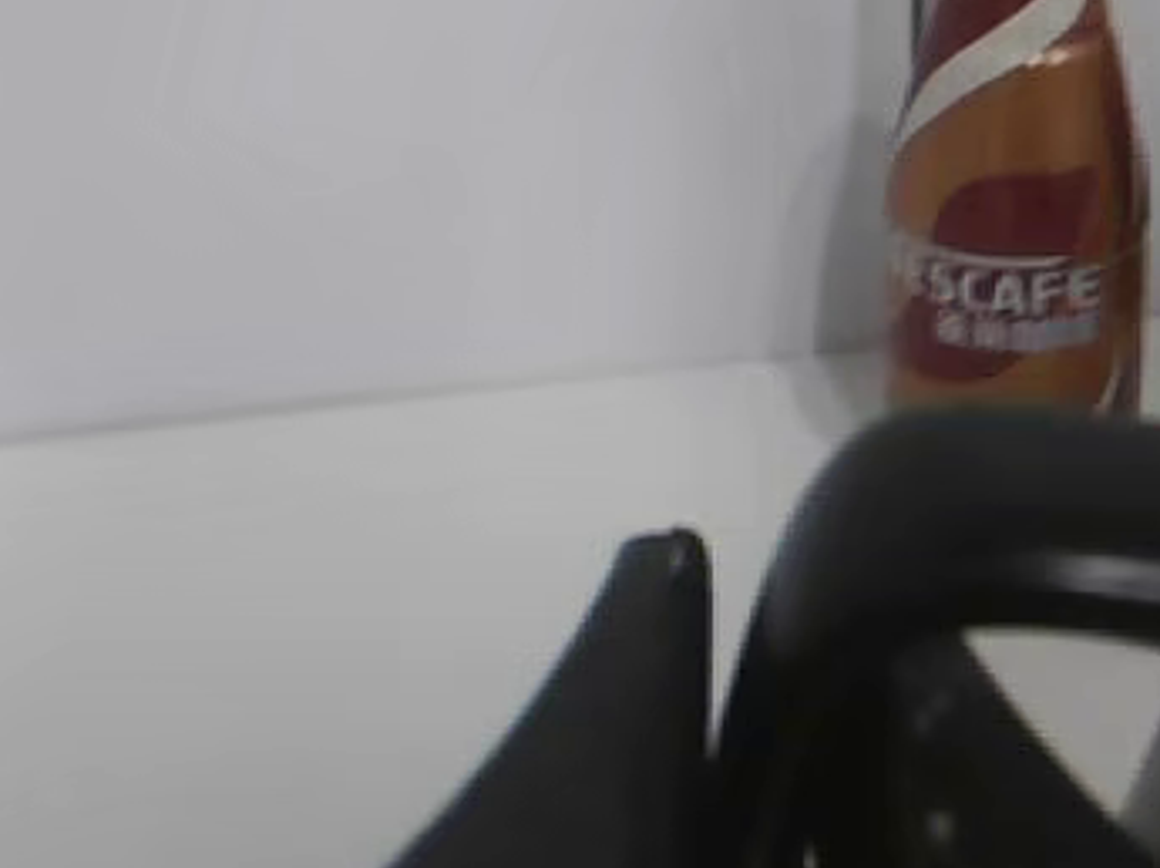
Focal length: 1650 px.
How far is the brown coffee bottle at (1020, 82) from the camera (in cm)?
32.7
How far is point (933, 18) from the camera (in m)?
0.338
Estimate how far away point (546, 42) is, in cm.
39.2
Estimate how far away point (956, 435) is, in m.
0.088
